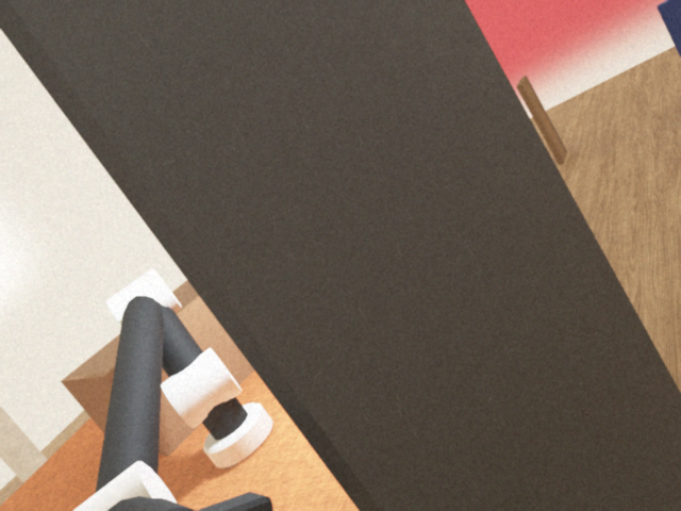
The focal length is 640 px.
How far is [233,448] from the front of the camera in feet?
2.81

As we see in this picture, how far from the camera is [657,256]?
2.34m

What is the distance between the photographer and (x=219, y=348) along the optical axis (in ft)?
3.71

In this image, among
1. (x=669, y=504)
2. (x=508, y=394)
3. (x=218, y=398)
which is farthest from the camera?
(x=669, y=504)

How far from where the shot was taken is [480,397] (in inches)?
25.34

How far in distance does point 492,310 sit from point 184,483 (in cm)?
50.8

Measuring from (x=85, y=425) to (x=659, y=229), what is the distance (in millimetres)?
2157

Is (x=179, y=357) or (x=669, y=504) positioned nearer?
(x=179, y=357)

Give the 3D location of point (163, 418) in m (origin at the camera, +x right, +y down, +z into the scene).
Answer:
(-0.291, 0.268, 1.047)

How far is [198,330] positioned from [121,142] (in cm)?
74.5

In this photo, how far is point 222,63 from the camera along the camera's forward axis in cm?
51.1

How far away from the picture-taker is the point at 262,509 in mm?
491

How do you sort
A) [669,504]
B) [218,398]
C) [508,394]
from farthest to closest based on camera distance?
1. [669,504]
2. [218,398]
3. [508,394]

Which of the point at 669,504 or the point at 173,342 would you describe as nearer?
the point at 173,342

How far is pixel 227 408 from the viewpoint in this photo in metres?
0.87

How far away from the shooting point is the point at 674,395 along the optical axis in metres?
1.22

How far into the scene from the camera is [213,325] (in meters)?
1.13

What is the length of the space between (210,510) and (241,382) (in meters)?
0.67

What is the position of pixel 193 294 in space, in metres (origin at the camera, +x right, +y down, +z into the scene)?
(-0.321, 0.085, 1.387)

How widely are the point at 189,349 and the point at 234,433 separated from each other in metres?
0.13

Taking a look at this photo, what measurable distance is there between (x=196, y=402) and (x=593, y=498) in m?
0.51

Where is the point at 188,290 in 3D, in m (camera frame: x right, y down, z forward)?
(-0.329, 0.075, 1.383)
